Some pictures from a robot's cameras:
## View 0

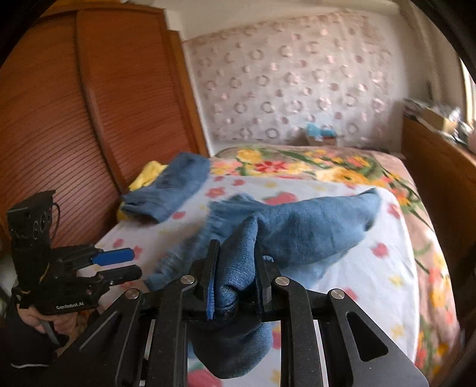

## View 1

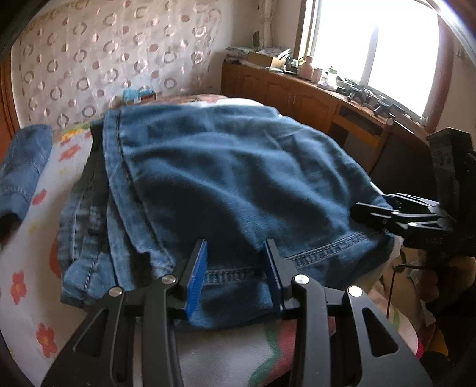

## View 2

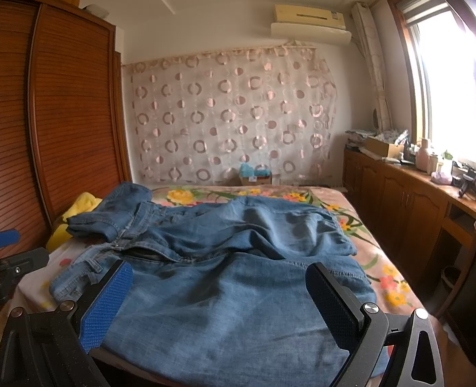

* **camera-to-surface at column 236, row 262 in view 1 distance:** 11 cm
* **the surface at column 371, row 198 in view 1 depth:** 16 cm
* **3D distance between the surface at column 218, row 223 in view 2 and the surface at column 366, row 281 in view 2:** 33 cm
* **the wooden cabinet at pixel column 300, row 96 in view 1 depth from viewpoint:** 120 cm
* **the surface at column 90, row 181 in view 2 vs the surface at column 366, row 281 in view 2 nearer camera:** the surface at column 366, row 281 in view 2
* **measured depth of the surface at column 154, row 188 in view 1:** 13 cm
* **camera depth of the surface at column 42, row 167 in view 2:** 64 cm
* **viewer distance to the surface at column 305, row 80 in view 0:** 151 cm
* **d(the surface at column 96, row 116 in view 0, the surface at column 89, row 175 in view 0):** 30 cm
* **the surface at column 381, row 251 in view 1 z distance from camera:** 13 cm
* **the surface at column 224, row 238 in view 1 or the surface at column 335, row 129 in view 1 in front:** the surface at column 224, row 238 in view 1
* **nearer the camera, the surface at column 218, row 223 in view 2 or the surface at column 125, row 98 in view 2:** the surface at column 218, row 223 in view 2
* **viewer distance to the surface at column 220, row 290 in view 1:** 10 cm
